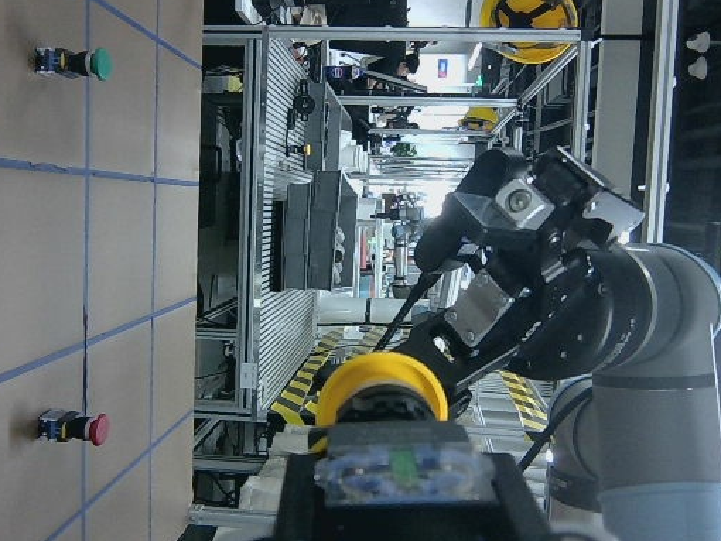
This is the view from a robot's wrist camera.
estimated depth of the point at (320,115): 2.651m
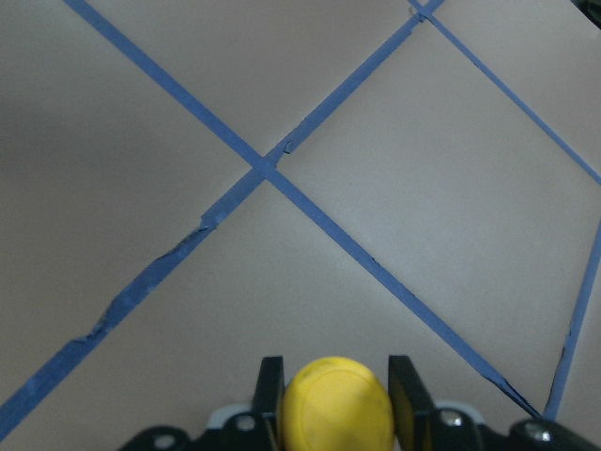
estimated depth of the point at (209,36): 0.281m
